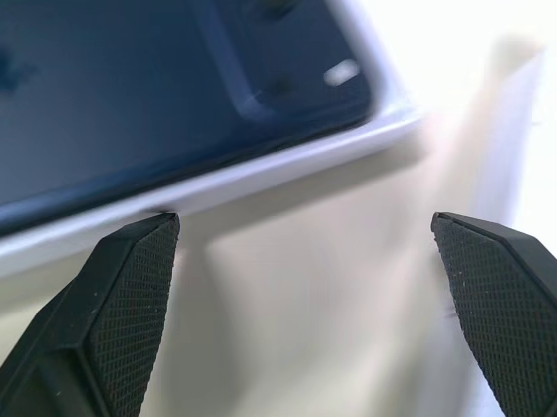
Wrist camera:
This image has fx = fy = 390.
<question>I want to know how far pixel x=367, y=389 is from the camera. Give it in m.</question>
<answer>~0.10 m</answer>
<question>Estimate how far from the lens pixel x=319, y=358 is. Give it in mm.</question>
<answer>~105 mm</answer>
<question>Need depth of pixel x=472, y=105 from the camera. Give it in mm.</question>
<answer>~137 mm</answer>
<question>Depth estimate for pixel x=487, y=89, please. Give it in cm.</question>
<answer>~14 cm</answer>
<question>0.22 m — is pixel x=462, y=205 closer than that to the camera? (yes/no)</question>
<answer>yes</answer>
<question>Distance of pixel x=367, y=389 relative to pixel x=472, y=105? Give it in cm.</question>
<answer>~10 cm</answer>
